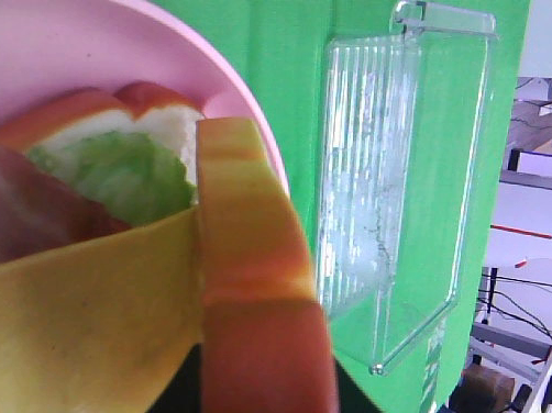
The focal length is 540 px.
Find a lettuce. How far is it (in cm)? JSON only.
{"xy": [122, 170], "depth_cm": 15.9}
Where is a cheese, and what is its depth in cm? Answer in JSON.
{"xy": [80, 330], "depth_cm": 14.6}
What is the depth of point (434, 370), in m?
0.594
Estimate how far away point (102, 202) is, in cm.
15.5
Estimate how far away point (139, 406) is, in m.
0.169
